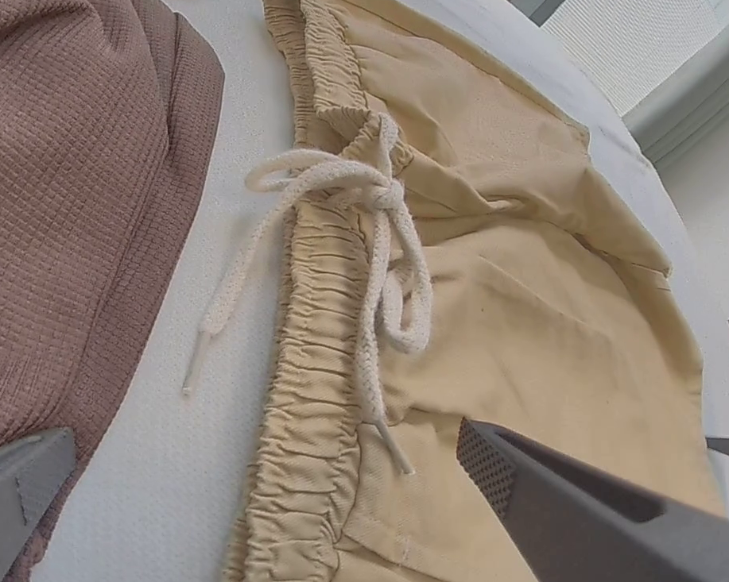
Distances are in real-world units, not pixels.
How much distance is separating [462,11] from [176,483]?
0.647 m

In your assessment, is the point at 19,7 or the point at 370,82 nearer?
the point at 19,7

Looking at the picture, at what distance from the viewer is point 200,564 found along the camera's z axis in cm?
9.2

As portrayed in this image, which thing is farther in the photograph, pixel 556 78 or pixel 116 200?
pixel 556 78

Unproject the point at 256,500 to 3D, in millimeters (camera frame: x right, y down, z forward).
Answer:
(-26, 56, 101)

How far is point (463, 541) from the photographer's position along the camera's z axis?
0.474 ft

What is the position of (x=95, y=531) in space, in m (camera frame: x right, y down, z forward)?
(-0.061, 0.062, 0.080)

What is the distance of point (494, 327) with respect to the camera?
207 millimetres

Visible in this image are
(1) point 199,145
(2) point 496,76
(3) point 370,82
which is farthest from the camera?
(2) point 496,76

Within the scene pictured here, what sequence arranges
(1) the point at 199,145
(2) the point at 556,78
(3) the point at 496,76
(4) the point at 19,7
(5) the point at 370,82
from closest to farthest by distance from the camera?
(4) the point at 19,7 < (1) the point at 199,145 < (5) the point at 370,82 < (3) the point at 496,76 < (2) the point at 556,78

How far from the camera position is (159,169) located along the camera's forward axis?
123 mm

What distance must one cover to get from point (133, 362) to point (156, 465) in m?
0.029

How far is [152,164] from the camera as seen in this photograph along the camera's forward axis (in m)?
0.118

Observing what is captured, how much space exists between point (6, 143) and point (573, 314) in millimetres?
299

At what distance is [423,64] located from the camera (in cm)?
23.9

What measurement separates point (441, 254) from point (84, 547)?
0.521 feet

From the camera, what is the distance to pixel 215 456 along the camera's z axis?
10.8cm

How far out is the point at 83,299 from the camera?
0.297 feet

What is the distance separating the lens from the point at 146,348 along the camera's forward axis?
0.357ft

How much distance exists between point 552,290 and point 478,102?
0.174 meters

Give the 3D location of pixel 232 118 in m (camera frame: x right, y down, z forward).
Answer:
(-0.056, -0.076, 0.164)

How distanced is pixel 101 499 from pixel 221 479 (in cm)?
3.3
